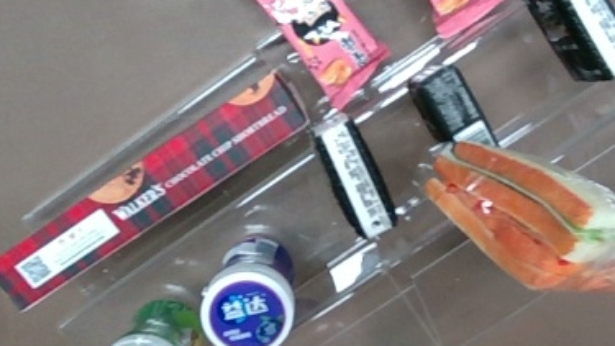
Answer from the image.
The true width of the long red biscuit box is 4.1 centimeters.
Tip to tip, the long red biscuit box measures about 23.7 centimeters.
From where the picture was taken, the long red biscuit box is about 40.8 centimeters away.
